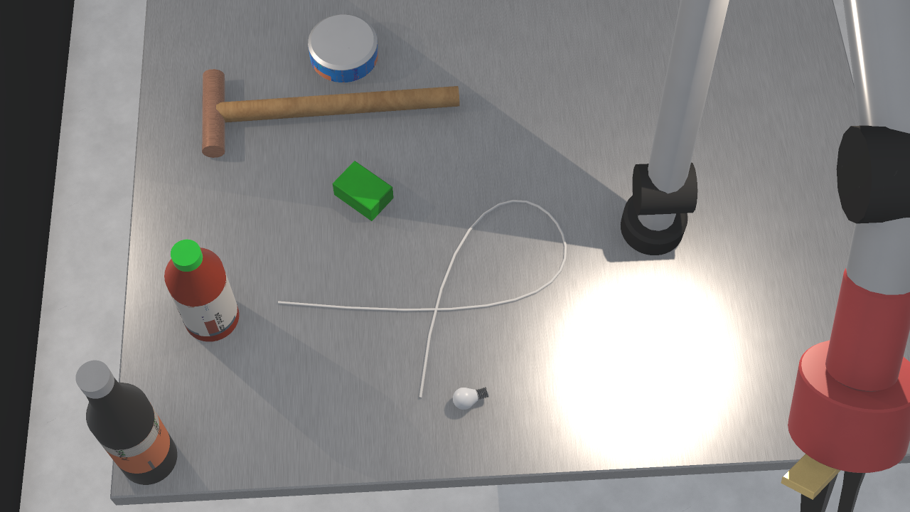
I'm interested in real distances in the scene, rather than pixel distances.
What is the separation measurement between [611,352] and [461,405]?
0.180m

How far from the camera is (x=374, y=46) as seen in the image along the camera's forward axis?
149.2 centimetres

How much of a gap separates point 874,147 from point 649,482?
4.490 ft

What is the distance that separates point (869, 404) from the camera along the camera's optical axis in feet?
2.452

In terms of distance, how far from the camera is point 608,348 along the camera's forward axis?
4.422 ft

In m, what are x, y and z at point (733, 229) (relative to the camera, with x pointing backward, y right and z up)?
(-1.418, 0.323, 0.031)

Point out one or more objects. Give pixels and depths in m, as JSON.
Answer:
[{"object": "block", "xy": [362, 190], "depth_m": 1.405}]

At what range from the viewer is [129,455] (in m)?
1.187

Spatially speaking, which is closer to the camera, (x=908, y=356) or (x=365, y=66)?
(x=908, y=356)

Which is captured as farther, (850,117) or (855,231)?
(850,117)

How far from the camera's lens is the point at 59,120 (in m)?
2.267

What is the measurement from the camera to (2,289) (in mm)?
1912

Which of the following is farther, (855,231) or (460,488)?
(460,488)

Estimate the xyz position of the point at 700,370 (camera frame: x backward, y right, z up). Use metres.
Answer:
(-1.337, 0.269, -0.125)

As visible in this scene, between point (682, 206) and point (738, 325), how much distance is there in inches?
6.10

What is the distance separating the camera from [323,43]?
1.492 meters

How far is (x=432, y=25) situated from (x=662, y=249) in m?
0.422

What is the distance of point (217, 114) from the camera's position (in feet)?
4.776
